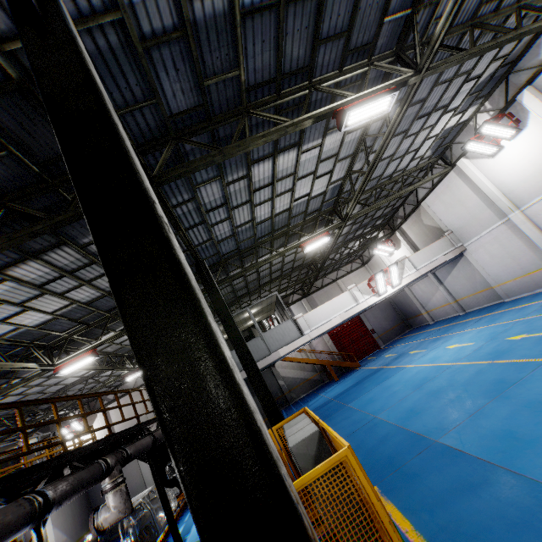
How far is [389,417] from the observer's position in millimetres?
9766

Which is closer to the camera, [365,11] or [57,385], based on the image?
[365,11]

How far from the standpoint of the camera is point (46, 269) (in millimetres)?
8117

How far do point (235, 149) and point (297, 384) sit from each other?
23.9m

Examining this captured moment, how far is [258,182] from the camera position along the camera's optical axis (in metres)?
9.66

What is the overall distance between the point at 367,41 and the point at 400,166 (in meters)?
9.07

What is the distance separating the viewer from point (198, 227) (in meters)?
10.2

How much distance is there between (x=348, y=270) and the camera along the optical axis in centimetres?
2978

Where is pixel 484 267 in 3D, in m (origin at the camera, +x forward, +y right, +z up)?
(16.83, 13.28, 0.24)

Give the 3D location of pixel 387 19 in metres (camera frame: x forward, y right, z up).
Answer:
(6.60, 2.83, 6.11)

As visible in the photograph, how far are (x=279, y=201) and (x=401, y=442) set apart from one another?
9.32 metres

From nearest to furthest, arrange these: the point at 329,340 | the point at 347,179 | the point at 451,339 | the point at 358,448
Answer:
1. the point at 358,448
2. the point at 347,179
3. the point at 451,339
4. the point at 329,340

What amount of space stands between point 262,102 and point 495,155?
1326cm

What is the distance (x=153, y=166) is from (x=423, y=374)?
13.4 meters

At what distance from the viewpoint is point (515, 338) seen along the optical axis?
33.7 ft

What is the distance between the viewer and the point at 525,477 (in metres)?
4.45

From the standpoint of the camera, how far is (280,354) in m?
14.9

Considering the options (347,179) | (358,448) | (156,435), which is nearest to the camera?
(358,448)

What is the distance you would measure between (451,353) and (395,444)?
282 inches

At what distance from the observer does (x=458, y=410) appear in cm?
761

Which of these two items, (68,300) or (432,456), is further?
(68,300)

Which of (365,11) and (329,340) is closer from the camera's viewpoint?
(365,11)

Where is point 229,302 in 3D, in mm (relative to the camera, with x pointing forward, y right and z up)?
(20422, -3159, -2393)
